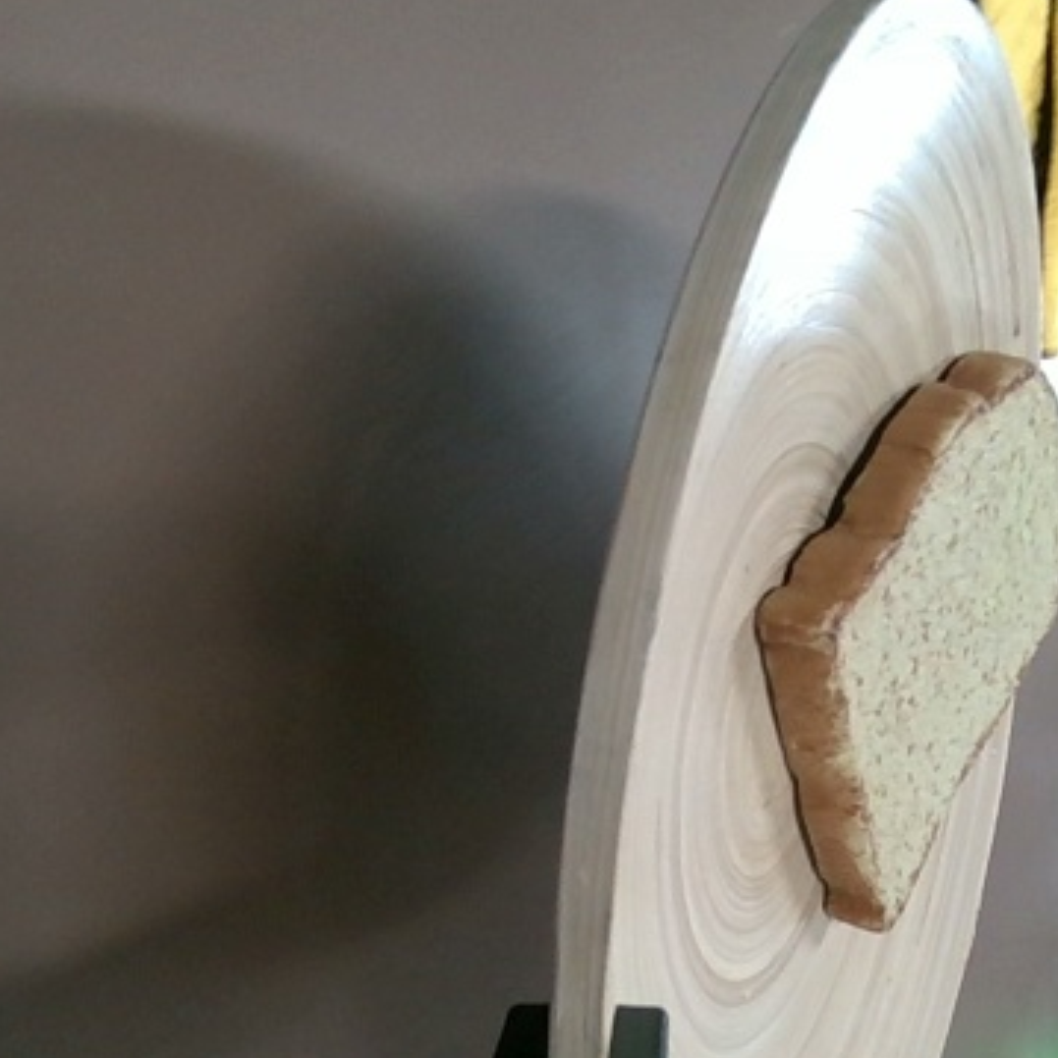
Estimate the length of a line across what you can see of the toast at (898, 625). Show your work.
True span ≈ 13.4 cm
Opposite edges: (799, 818), (1032, 367)
Span in the image = √((1032 - 799)² + (818 - 367)²) = 508 px
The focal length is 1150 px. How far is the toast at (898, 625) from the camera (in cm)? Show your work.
Distance = focal length · true span / span in the image = 1150 · 13.4 / 508 = 30.3 cm
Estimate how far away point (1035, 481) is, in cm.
32.1
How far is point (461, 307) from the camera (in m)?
0.291
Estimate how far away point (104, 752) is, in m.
0.211
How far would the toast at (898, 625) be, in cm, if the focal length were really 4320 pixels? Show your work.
Distance = focal length · true span / span in the image = 4320 · 13.4 / 508 = 114.0 cm
